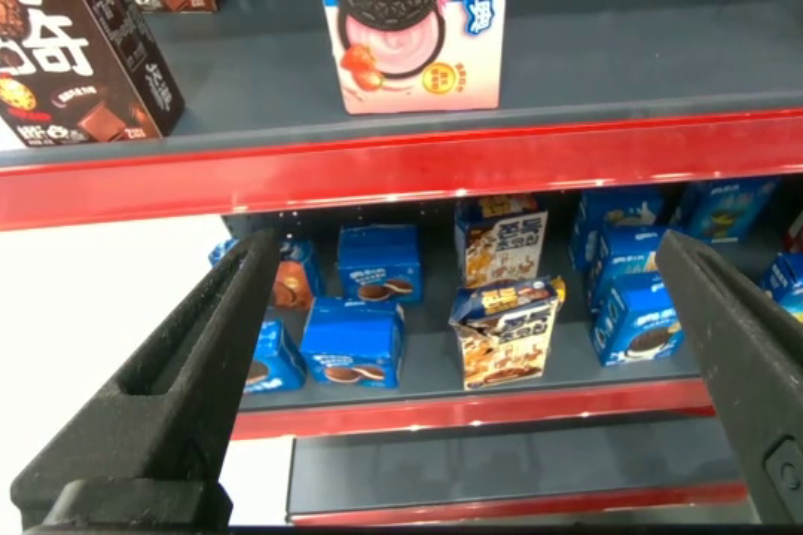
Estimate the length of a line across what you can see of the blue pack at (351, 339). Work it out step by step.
Physical span ≈ 10.2 cm
Opposite edges: (348, 383), (355, 301)
Span in the image = √((355 - 348)² + (383 - 301)²) = 82 px
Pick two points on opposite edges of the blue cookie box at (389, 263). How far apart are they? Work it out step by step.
Physical span ≈ 10.4 cm
Opposite edges: (339, 263), (420, 263)
Span in the image = 420 - 339 = 81 px
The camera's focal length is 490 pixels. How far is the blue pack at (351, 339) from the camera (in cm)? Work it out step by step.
Depth = focal length · physical span / span in the image = 490 · 10.2 / 82 = 61.0 cm
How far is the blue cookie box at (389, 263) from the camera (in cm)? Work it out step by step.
Depth = focal length · physical span / span in the image = 490 · 10.4 / 81 = 62.9 cm
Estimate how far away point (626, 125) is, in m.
0.286
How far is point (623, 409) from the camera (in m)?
0.624
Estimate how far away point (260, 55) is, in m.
0.344
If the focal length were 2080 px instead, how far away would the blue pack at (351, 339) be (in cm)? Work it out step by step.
Depth = focal length · physical span / span in the image = 2080 · 10.2 / 82 = 258.7 cm
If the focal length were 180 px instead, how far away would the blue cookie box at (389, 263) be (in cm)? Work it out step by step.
Depth = focal length · physical span / span in the image = 180 · 10.4 / 81 = 23.1 cm
